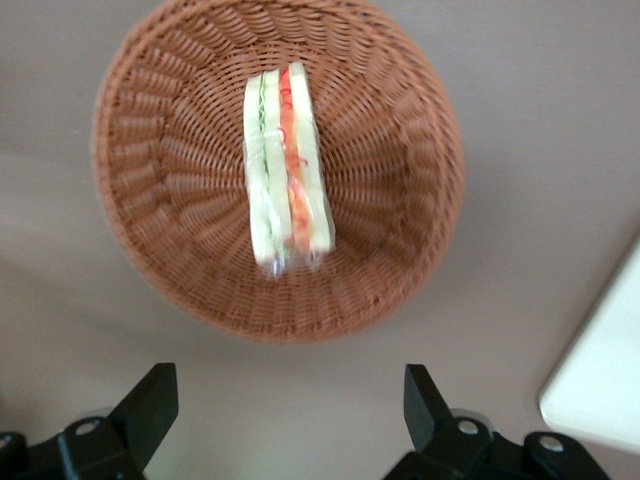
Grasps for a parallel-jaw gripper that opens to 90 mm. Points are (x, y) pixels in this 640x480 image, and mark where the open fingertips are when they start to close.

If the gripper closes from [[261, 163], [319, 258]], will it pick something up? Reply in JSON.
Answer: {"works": false, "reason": "slips"}

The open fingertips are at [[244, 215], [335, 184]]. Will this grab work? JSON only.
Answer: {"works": true}

